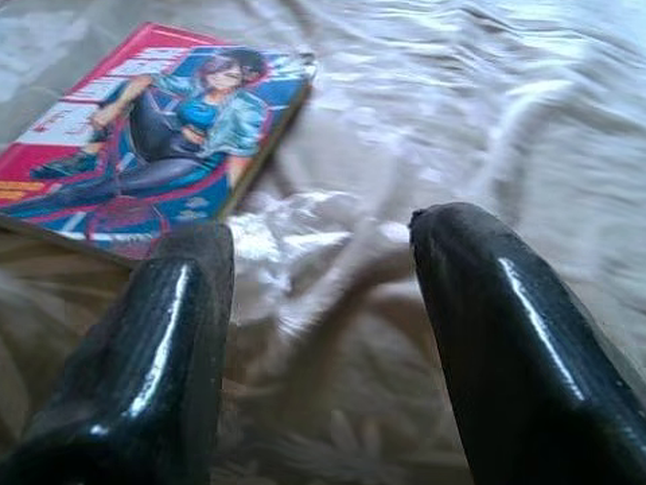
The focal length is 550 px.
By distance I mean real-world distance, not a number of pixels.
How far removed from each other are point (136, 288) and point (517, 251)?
0.051 m

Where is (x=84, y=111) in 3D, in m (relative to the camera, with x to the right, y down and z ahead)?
(-0.148, -0.081, 0.326)

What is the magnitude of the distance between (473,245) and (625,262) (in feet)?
0.889

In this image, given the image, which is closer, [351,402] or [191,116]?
[351,402]

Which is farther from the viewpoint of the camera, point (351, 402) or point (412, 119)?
point (412, 119)

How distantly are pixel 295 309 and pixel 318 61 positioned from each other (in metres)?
0.212

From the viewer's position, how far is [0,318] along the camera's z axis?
269 mm

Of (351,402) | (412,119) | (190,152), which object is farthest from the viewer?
(412,119)

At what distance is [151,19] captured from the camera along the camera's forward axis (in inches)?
15.99

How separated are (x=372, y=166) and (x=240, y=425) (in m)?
0.164

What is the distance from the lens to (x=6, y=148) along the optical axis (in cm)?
30.2

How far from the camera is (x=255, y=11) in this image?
0.420 m

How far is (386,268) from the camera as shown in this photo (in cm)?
27.8

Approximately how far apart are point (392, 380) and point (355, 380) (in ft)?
0.058

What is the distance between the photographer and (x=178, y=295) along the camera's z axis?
0.067 m

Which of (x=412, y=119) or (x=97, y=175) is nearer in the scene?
(x=97, y=175)

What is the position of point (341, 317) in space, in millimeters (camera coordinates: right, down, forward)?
(8, 37, 268)

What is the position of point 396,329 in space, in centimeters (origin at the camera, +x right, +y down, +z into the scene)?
(3.6, 4.3, 27.0)

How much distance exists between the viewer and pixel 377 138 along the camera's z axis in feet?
1.133

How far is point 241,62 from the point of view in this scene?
1.199 ft

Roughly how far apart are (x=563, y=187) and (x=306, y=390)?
20.4 centimetres

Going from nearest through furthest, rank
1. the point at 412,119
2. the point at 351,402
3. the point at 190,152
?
the point at 351,402 < the point at 190,152 < the point at 412,119

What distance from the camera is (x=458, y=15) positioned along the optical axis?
44.1 cm
